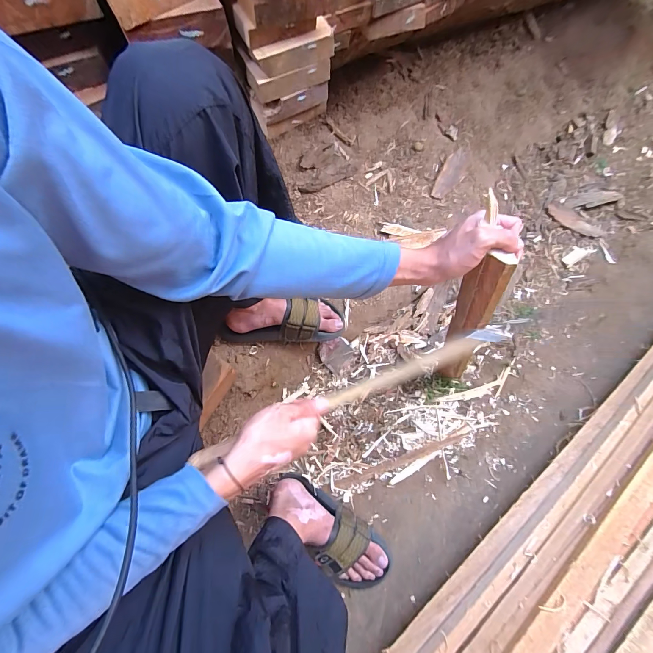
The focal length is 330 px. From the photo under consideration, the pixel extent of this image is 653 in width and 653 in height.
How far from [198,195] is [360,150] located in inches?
25.82

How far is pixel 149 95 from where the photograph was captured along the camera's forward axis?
27.7 cm

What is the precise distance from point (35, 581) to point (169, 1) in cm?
59.8

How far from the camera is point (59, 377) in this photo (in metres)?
0.257

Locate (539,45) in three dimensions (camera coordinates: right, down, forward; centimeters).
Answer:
(61.6, -81.4, 95.7)

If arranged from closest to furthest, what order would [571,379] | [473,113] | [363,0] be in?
[363,0]
[571,379]
[473,113]

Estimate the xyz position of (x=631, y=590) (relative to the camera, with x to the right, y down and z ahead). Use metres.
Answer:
(0.395, 0.342, 0.429)

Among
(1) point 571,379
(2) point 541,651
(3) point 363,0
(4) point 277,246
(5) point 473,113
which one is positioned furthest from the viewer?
(5) point 473,113

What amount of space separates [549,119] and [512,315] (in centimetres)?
62.4

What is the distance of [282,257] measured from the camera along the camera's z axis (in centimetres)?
34.6

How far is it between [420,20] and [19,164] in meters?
0.779

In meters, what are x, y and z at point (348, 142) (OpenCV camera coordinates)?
(0.056, -0.463, 0.832)

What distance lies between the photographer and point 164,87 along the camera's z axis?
10.86 inches

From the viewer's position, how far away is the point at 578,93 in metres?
0.979

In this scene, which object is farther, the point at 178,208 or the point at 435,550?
the point at 435,550

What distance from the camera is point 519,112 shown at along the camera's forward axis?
37.52 inches

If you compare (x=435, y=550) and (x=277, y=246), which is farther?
(x=435, y=550)

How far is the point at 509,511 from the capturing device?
566 millimetres

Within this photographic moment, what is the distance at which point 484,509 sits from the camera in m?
0.644

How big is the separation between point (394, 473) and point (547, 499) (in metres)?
0.275

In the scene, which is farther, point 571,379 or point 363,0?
point 571,379

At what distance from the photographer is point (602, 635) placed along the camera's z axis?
1.348 ft

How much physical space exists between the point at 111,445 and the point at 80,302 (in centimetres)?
16.4
